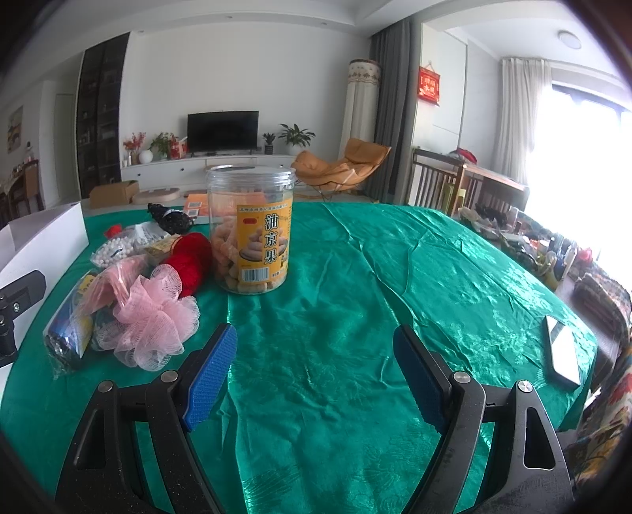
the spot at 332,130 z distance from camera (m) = 3.00
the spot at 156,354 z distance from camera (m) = 0.19
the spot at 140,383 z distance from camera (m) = 0.17
